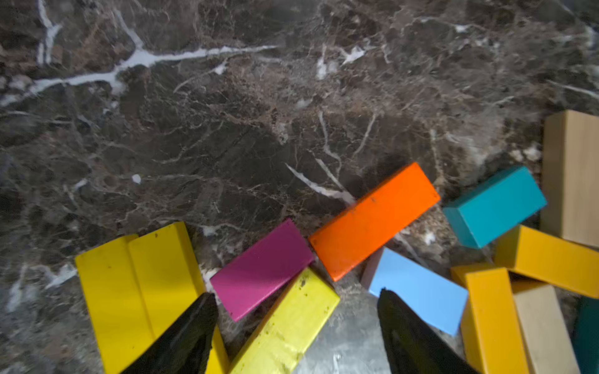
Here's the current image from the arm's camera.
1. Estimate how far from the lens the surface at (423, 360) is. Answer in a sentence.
From the viewpoint of this photo, the surface at (423, 360) is 63 millimetres away.
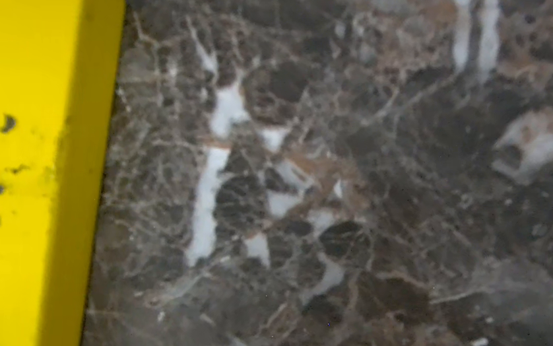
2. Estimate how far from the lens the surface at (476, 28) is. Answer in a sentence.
From the viewpoint of this photo, the surface at (476, 28) is 93 millimetres away.
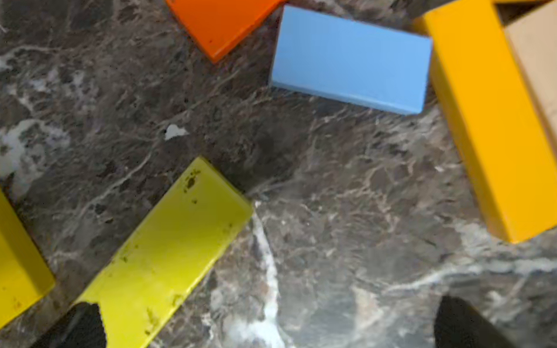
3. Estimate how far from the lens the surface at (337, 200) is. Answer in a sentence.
From the viewpoint of this photo, the surface at (337, 200) is 167 millimetres away.
